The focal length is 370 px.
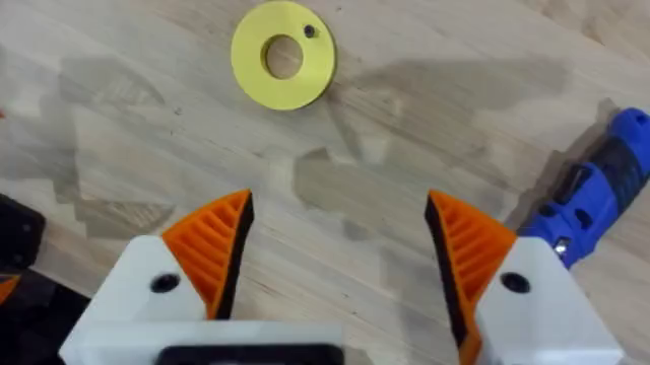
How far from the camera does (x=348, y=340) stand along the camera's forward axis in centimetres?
40.3

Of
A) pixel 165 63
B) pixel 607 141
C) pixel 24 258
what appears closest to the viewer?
pixel 607 141

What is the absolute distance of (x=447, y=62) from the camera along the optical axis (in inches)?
12.57

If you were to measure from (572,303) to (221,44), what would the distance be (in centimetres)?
32.6

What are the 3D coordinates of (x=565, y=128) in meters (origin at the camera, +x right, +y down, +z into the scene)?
(0.206, -0.043, 0.324)

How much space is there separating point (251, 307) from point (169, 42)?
281mm

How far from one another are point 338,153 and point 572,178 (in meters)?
0.197

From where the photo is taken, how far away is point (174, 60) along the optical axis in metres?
0.341

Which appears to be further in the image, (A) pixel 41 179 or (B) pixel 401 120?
(A) pixel 41 179

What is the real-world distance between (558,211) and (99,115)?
427 mm

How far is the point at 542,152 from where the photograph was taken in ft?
1.084

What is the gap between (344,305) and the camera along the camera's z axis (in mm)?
391

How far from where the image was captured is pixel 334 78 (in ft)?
1.087

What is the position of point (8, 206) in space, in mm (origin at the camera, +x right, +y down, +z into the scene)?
(-335, 30, 387)

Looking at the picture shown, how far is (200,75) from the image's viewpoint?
13.49 inches

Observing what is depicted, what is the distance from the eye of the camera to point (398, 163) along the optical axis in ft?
1.134

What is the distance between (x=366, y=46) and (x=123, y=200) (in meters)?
0.289

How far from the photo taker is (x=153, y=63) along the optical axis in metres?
0.344

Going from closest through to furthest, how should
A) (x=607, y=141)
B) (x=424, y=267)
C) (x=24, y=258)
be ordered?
(x=607, y=141)
(x=424, y=267)
(x=24, y=258)

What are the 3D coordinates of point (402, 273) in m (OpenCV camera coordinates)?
(0.074, 0.097, 0.374)

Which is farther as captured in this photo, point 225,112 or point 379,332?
point 379,332

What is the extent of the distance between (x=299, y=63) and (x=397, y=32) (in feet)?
0.291

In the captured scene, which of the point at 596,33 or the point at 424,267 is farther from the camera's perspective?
the point at 424,267
